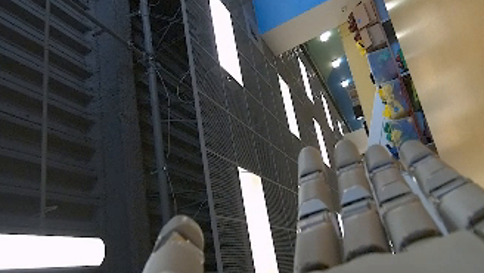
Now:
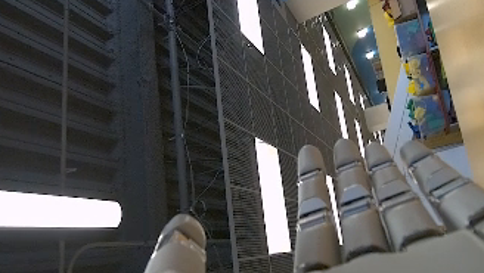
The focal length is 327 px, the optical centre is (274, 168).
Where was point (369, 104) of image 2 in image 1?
[347, 129]
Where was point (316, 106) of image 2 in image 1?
[296, 134]
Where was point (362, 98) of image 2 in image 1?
[340, 124]
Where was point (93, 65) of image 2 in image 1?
[72, 103]
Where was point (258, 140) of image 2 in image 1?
[242, 170]
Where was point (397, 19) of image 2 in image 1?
[368, 49]
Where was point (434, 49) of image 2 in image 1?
[405, 74]
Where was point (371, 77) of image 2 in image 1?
[347, 104]
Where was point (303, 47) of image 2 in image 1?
[280, 78]
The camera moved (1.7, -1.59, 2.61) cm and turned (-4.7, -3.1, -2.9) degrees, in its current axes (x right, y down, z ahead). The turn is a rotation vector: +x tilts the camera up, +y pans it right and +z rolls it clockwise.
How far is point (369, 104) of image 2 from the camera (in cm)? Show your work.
In image 1: (347, 129)
Lens distortion: small
Corrected for the turn = (347, 129) rotated by (4.7, 3.1, 2.9) degrees = (370, 105)
Parallax in x = 370 − 369 = 1 px, too small to triangulate
Depth ≈ 643.7 cm
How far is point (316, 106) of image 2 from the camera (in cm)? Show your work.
In image 1: (296, 134)
Lens distortion: small, but non-square pixels can throw off triangulation
Depth ≈ 618.3 cm
